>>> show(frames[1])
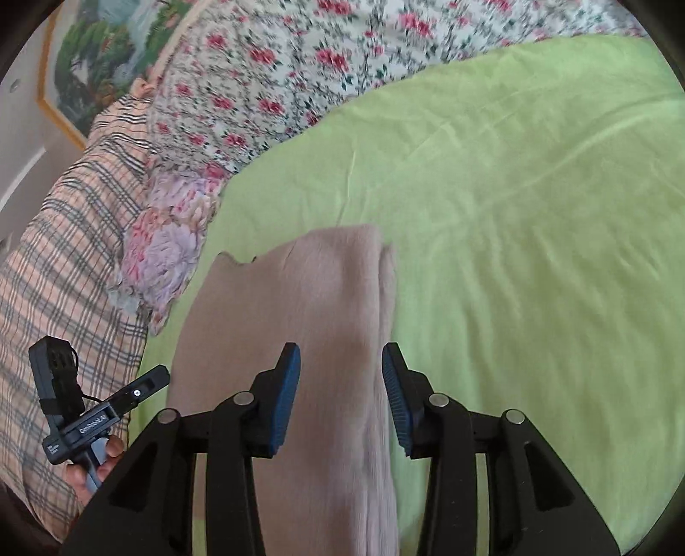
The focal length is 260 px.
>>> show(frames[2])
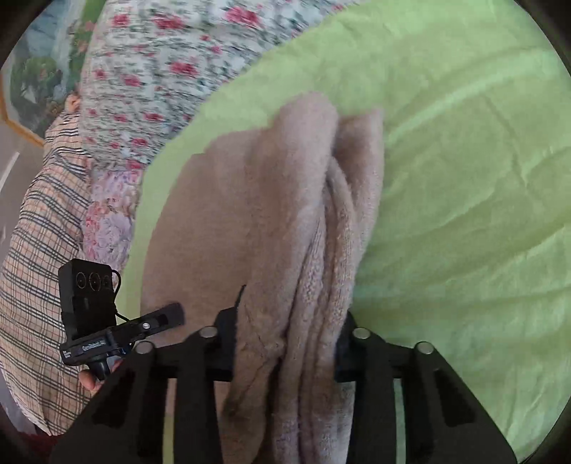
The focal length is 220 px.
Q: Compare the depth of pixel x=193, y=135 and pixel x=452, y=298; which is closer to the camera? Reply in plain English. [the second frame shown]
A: Pixel x=452, y=298 sits closer.
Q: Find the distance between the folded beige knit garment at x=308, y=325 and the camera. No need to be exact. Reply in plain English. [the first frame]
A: The folded beige knit garment at x=308, y=325 sits about 18 cm away.
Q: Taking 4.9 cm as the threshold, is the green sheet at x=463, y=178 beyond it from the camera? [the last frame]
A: Yep
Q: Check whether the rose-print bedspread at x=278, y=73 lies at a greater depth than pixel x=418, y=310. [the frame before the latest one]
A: Yep
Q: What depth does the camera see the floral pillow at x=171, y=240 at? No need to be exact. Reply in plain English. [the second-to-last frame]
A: Approximately 54 cm.
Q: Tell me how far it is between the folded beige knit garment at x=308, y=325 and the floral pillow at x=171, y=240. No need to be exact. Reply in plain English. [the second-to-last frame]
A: Somewhere around 55 cm.
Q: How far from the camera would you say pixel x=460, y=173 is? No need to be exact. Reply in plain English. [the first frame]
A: Its depth is about 23 cm.
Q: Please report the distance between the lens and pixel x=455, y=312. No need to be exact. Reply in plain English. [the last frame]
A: Pixel x=455, y=312 sits about 7 cm away.
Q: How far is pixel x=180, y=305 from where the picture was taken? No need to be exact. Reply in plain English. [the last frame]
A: Around 17 cm.
